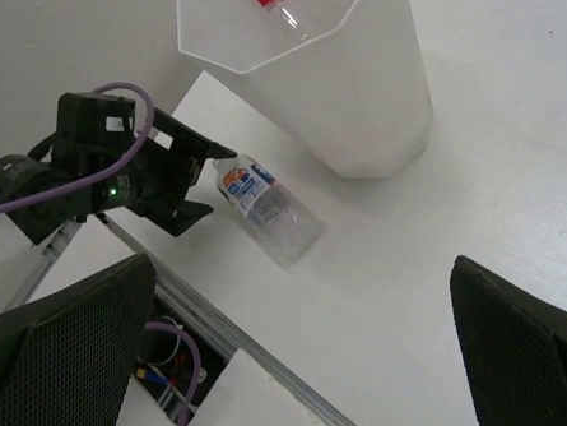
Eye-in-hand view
camera to the spot at (5, 176) distance pls
A rough figure will do. Answer in a sentence.

Relative to the camera, the spot at (5, 176) sits at a depth of 18 inches.

Which is closer: the spot at (368, 343), the spot at (64, 260)? Answer in a sentence.

In this photo, of the spot at (368, 343) and the spot at (64, 260), the one closer to the camera is the spot at (368, 343).

By what amount is the spot at (19, 64) deeper than the spot at (528, 46)? A rough figure will do. Answer in a sentence.

Along the depth axis, the spot at (19, 64) lies beyond the spot at (528, 46) by 4 inches.

Give me the range from the camera to the spot at (38, 116). A rough figure will do. Answer in a sentence.

The estimated depth of the spot at (38, 116) from the camera is 30 inches.

How far back from the lens is the spot at (28, 69)? A rough figure will do. Answer in a sentence.

The camera sees the spot at (28, 69) at a depth of 29 inches.

